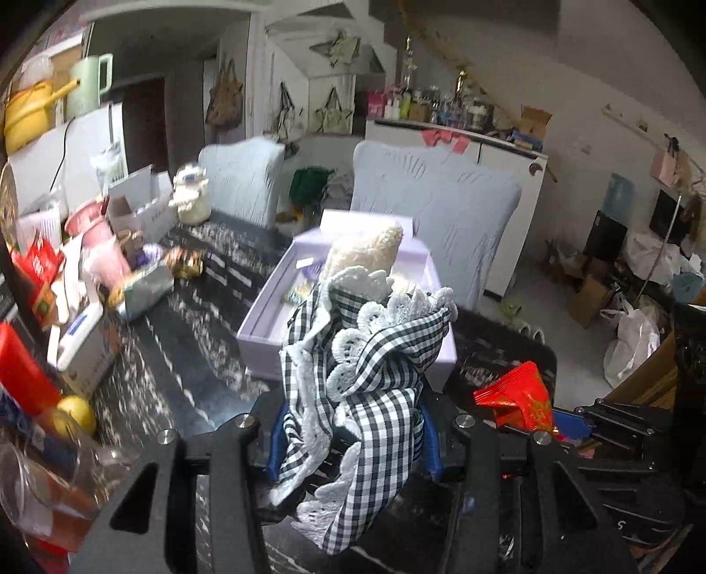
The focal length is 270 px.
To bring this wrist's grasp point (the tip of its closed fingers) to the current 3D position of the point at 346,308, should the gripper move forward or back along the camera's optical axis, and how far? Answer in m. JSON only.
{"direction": "back", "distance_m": 0.038}

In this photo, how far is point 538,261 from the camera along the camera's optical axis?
217.3 cm

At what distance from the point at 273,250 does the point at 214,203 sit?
0.441 meters

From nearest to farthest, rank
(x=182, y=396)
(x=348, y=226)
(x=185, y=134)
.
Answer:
(x=182, y=396), (x=348, y=226), (x=185, y=134)

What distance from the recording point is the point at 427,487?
195mm

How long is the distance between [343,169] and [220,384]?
223.8 centimetres

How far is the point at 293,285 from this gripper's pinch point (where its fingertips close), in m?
0.312

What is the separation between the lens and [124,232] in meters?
0.435

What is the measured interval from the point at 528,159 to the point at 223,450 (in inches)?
65.76

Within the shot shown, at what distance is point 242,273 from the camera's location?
0.454 meters

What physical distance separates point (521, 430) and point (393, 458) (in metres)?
0.103

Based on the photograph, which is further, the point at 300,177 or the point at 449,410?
the point at 300,177

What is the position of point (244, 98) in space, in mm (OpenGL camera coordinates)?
(-816, 1515, -1523)

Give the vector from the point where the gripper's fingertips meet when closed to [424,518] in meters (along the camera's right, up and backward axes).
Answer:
(0.063, -0.156, -0.041)

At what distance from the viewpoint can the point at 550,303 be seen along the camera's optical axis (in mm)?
1682

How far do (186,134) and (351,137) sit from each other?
218.5 cm

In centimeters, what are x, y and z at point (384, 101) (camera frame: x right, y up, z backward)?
(21.8, 130.7, -144.8)

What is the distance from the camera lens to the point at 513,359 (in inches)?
12.70

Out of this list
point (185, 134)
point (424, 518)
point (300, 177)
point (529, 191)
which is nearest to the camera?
point (424, 518)

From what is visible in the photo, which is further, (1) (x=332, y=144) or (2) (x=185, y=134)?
(2) (x=185, y=134)

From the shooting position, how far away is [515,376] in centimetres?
15.2

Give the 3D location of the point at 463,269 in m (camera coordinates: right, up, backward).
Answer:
(0.270, 0.070, -0.611)

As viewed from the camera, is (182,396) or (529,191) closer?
(182,396)

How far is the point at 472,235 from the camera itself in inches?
23.06

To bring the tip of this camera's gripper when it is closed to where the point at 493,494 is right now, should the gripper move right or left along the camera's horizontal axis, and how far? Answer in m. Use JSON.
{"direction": "right", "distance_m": 0.034}

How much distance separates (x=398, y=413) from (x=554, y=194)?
2.685 metres

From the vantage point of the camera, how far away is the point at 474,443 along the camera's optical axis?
0.213 ft
